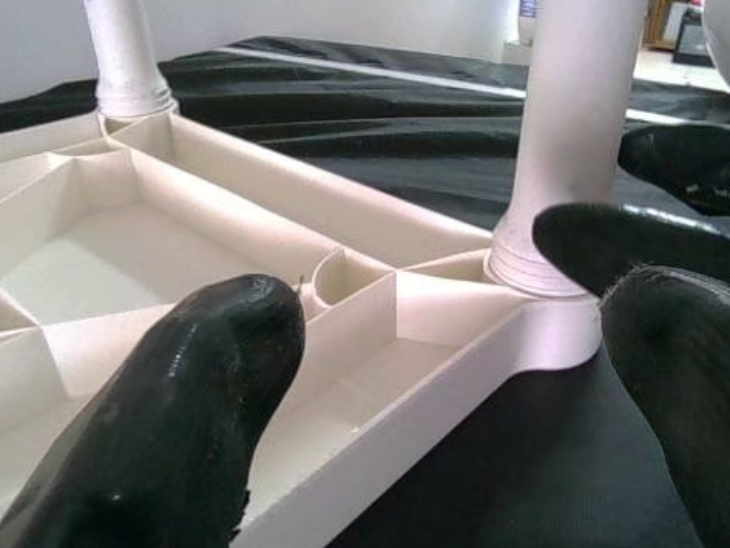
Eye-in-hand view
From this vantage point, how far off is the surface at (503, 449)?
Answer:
223 millimeters
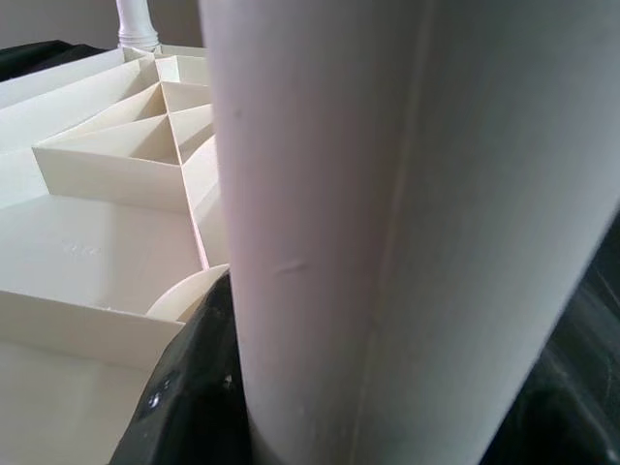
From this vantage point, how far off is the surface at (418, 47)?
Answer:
37 millimeters
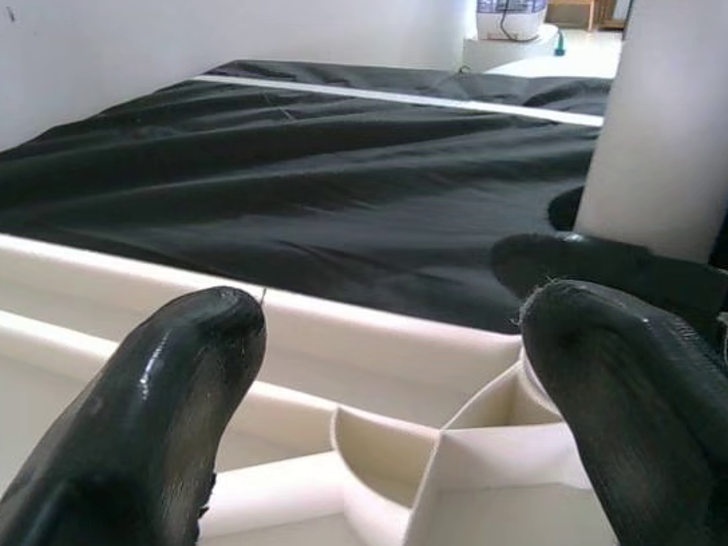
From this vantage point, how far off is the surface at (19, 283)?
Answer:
269 millimeters
